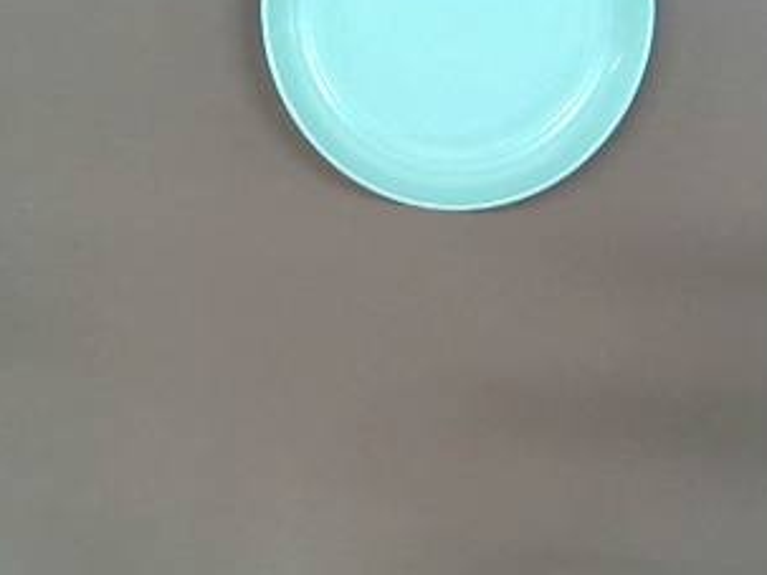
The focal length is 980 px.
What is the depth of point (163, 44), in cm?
51.5
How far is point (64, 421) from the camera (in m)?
0.586
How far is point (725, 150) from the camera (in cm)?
54.7
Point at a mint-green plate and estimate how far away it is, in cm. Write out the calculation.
Position in the image: (459, 6)
Opposite edges: (261, 7), (654, 7)
Size in the image = 654 - 261 = 393 px
True size ≈ 19.8 cm
Depth = focal length * true size / size in the image = 980 * 19.8 / 393 = 49.4 cm
